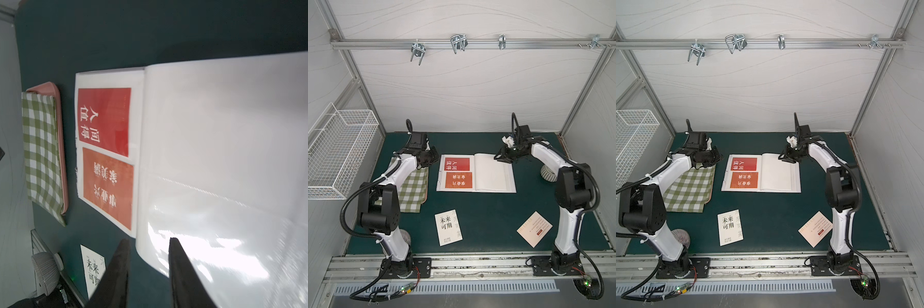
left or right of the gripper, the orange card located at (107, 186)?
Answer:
Left.
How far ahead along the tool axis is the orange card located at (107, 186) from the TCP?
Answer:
18.5 centimetres.
